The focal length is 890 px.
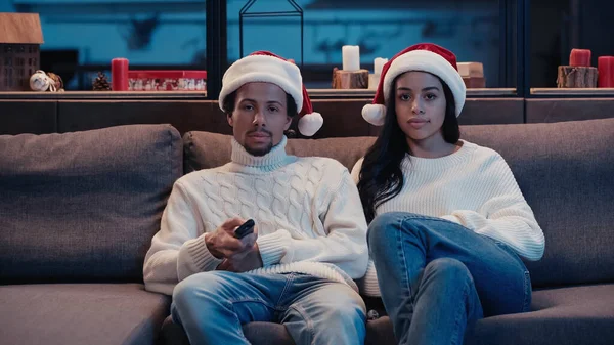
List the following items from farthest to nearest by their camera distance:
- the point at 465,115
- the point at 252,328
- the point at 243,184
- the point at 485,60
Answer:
the point at 485,60, the point at 465,115, the point at 243,184, the point at 252,328

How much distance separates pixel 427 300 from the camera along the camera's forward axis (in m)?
1.85

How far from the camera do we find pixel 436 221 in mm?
2057

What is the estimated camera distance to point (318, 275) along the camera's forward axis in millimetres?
2213

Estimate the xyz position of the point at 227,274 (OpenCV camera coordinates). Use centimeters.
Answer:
(-19, 24, 212)

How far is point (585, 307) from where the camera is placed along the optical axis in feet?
6.70

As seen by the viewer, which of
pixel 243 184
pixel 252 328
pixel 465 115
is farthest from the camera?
pixel 465 115

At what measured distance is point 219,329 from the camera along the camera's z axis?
6.35 ft

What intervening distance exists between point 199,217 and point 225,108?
13.9 inches

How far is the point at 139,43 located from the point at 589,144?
9.57ft

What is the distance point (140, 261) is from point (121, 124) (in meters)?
0.62

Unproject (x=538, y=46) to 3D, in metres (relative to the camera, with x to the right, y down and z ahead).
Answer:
(1.19, -0.65, 4.58)

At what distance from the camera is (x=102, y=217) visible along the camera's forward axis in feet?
8.23

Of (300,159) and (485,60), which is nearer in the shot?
(300,159)

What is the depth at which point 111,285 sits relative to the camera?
8.05 ft

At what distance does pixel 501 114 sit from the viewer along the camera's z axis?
290 cm

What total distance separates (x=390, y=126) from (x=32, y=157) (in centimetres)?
104

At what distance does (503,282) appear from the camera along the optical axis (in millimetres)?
2035

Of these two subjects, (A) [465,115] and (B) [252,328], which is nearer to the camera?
(B) [252,328]

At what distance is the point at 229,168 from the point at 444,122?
2.07 ft

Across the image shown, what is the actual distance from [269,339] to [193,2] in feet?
10.7

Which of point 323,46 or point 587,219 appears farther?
point 323,46

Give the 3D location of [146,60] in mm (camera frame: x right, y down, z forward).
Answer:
(-867, -604, 4812)
